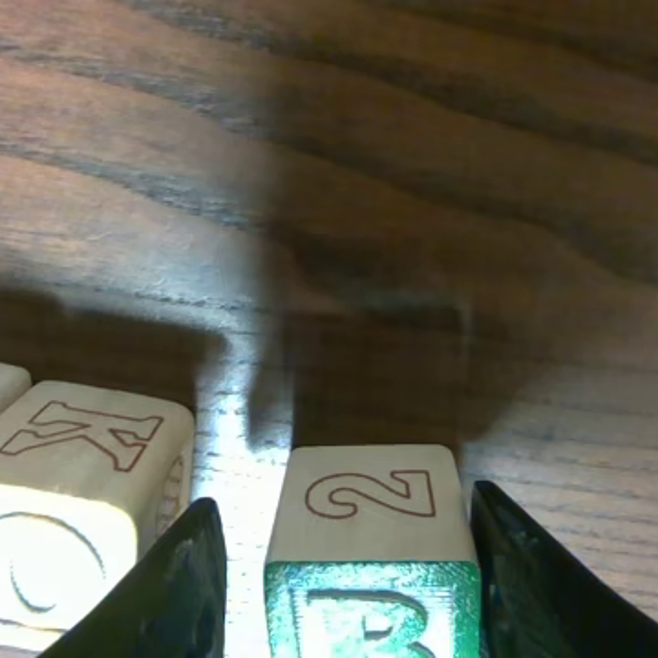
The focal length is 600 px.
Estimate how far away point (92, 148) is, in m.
0.093
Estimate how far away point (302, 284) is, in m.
0.099
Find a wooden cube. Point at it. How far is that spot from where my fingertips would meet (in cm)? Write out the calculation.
Where the fingertips would meet: pixel (329, 544), depth: about 9.5 cm
Wooden cube: pixel (370, 569), depth: about 7.9 cm
Ahead = object depth - fingertip depth = 7.9 - 9.5 = -1.6 cm
Right of the fingertips: about 0.5 cm
Down from the fingertips: about -0.2 cm
Total distance = sqrt(ahead^2 + right^2 + down^2) = sqrt((-1.6)^2 + 0.5^2 + (-0.2)^2) = 1.7 cm
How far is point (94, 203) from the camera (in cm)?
9.6
